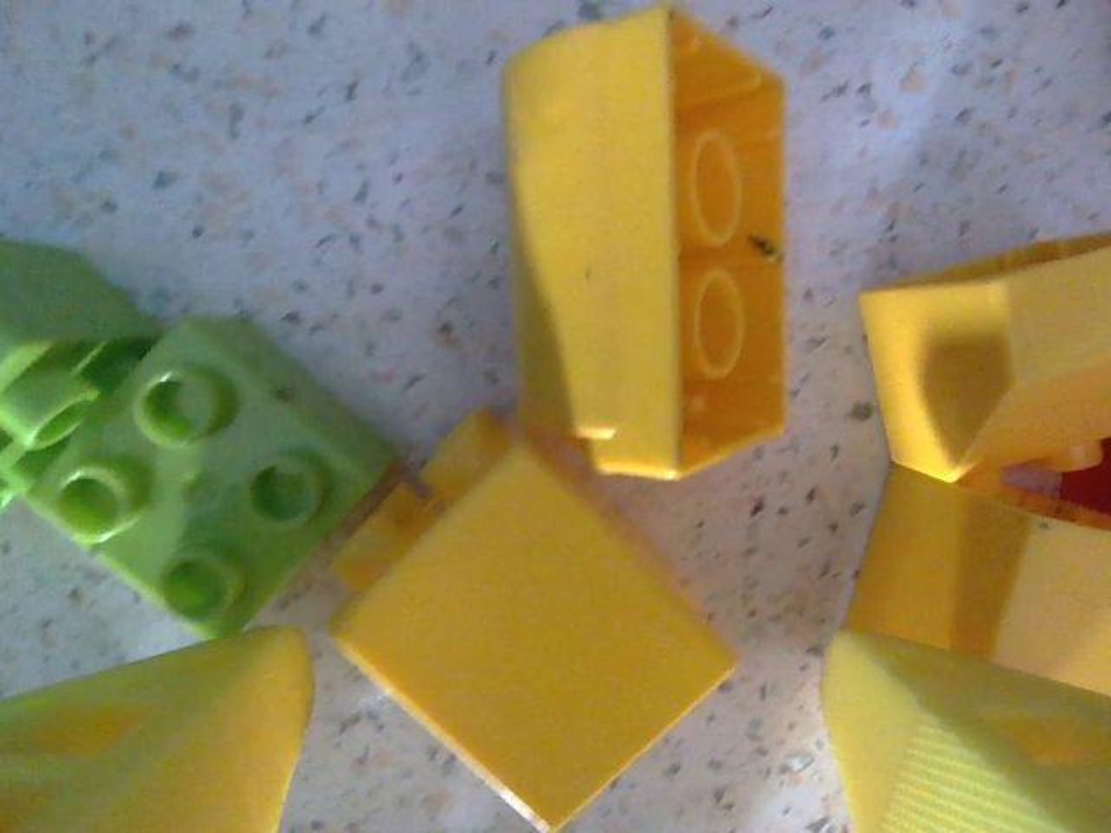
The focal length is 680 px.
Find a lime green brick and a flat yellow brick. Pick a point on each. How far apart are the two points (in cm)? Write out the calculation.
Lime green brick: at (209, 486), depth ≈ 8.5 cm
Flat yellow brick: at (530, 651), depth ≈ 7.8 cm
Offset in the image plane ≈ 4.5 cm
Depth offset = 8.5 - 7.8 = 0.7 cm
Distance = sqrt(offset in the image plane^2 + depth offset^2) = sqrt(4.5^2 + 0.7^2) = 4.6 cm
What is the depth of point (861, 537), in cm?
11.3
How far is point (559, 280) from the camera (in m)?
0.079
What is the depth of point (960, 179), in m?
0.105
